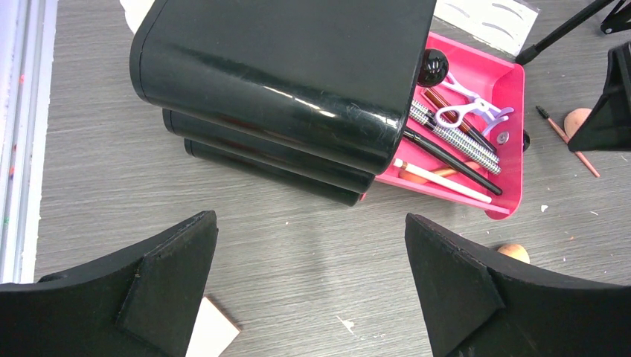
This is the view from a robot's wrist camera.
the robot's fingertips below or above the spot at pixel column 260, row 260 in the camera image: above
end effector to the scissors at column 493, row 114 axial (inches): 8
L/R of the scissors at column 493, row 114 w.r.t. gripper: right
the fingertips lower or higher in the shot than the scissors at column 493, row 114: lower
